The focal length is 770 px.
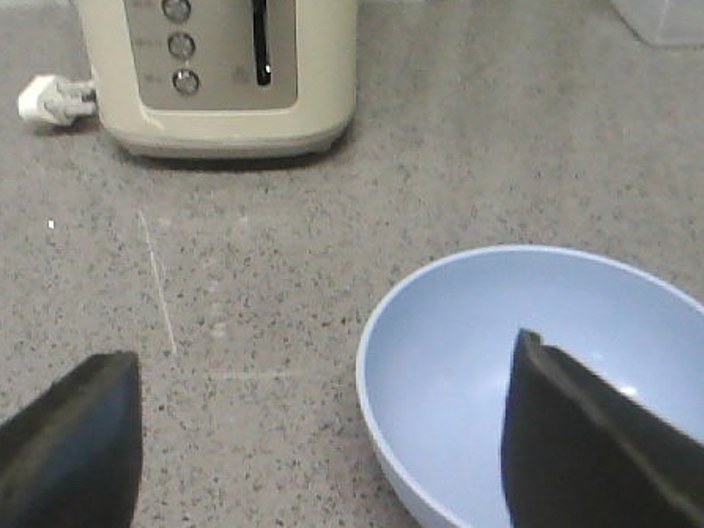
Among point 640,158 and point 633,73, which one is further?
point 633,73

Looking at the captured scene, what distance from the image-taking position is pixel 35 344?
13.42 inches

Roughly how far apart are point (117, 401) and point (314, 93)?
0.329m

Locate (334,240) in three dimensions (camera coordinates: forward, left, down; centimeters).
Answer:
(39.6, 0.9, -1.2)

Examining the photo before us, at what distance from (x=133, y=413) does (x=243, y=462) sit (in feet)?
0.664

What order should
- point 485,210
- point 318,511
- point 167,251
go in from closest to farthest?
point 318,511 < point 167,251 < point 485,210

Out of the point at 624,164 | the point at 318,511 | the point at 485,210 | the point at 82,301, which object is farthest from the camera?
the point at 624,164

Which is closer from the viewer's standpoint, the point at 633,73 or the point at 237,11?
the point at 237,11

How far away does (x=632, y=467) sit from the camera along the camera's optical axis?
0.272ft

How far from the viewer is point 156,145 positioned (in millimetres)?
422

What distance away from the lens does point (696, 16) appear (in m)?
0.542

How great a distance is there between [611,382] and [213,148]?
0.236 metres

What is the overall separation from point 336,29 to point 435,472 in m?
0.224

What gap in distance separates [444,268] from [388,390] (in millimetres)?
52

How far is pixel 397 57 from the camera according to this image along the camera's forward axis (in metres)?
0.551

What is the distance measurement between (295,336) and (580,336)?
12.1 centimetres

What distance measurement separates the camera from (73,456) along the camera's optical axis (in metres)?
0.086

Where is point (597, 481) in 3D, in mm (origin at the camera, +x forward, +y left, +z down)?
(90, -27, 24)

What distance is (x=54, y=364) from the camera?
332 mm

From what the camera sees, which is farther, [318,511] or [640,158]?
[640,158]

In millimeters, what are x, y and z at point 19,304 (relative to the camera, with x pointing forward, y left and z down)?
(358, 155, 19)

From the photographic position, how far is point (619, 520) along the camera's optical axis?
3.37 inches

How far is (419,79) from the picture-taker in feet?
1.723
